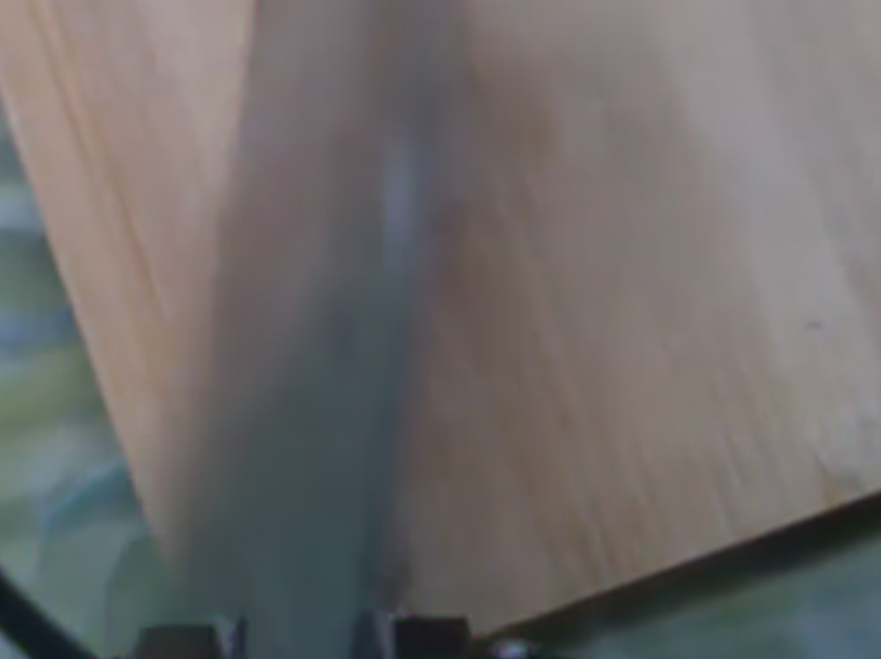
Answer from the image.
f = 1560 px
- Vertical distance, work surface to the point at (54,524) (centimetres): 0.0
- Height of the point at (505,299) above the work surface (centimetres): 1.8
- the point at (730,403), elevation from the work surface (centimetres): 1.8
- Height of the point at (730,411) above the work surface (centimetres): 1.8
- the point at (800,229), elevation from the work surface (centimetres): 1.8
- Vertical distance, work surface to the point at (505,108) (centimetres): 1.8
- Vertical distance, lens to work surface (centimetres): 35.5
